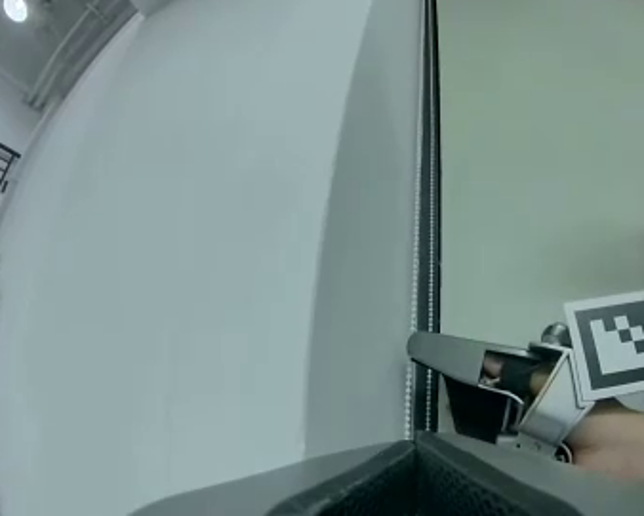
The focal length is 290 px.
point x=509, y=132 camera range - 12.6 inches
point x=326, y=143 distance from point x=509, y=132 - 11.5 inches
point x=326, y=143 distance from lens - 7.3 inches
